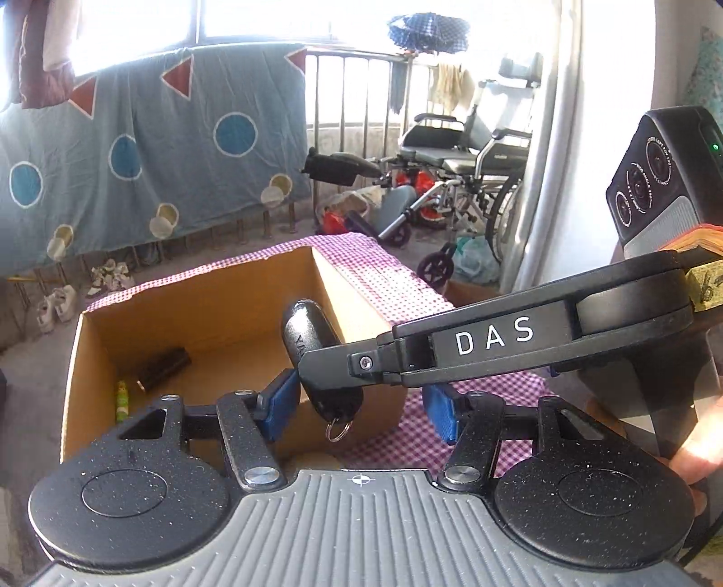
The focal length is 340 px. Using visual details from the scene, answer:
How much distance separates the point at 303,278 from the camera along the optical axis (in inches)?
15.81

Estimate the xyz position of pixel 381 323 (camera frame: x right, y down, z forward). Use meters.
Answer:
(0.016, 0.021, 0.284)

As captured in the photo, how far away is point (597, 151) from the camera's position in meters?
0.767

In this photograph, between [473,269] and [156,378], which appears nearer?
[156,378]

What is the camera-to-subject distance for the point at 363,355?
110 millimetres

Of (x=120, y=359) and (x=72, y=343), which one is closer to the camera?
(x=120, y=359)

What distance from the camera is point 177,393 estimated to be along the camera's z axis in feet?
1.067

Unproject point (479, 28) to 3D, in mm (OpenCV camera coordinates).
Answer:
(601, -1397, 1261)

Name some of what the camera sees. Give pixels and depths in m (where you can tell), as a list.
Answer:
- metal split ring (338, 428)
- open brown cardboard box (218, 306): 0.362 m
- small yellow-green tube (123, 399): 0.295 m
- purple-and-white checked cloth (384, 280): 0.523 m
- glossy black oval key fob (312, 343)
- dark ribbed rectangular bar (166, 365): 0.336 m

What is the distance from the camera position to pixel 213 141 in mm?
1218

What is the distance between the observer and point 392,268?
549 mm

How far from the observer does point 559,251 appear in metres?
0.998

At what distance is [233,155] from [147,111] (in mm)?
443

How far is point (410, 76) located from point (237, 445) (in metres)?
1.898

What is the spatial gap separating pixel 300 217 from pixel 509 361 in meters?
1.721

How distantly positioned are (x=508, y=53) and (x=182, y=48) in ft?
4.811

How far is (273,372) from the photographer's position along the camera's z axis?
36.3 centimetres

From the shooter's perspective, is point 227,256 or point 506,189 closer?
point 506,189
